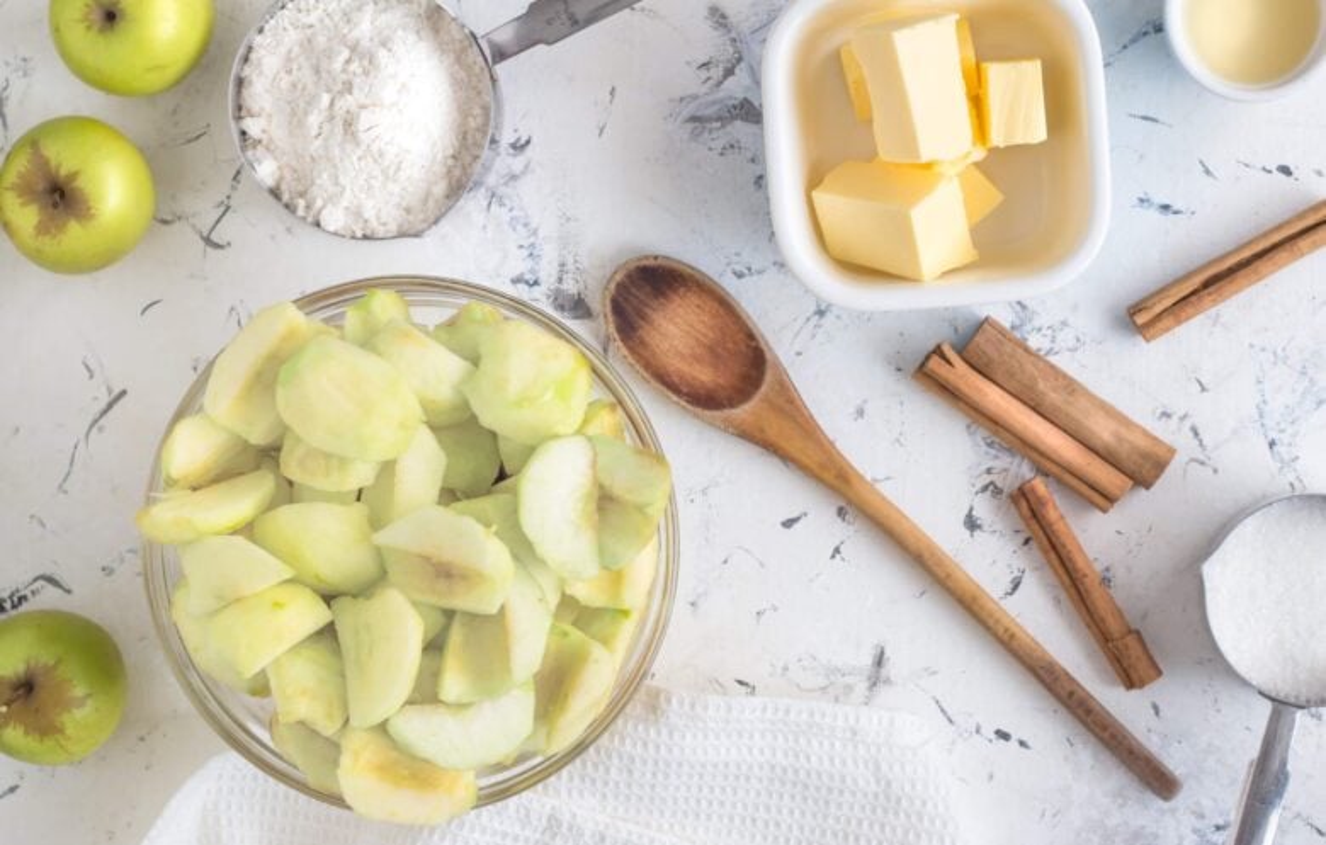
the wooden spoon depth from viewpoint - 93.1 cm
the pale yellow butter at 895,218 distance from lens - 87.3 cm
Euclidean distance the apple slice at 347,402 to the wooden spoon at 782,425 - 22.6 cm
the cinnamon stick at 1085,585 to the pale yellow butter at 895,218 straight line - 18.3 cm
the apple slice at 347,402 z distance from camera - 76.9 cm
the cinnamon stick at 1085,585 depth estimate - 93.9 cm
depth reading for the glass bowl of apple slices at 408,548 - 78.2 cm
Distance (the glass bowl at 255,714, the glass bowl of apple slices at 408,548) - 14.2 cm
